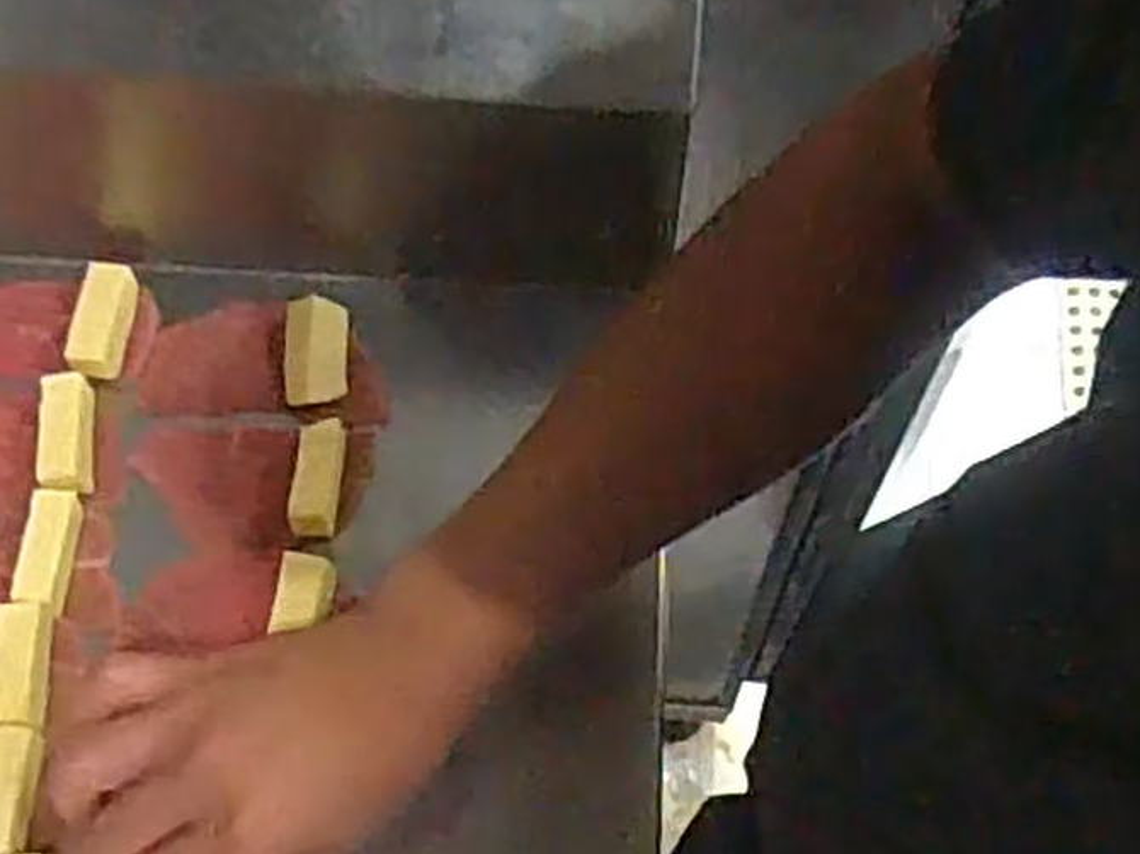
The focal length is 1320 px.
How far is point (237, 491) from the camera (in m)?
0.53
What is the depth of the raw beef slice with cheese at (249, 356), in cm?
56.3
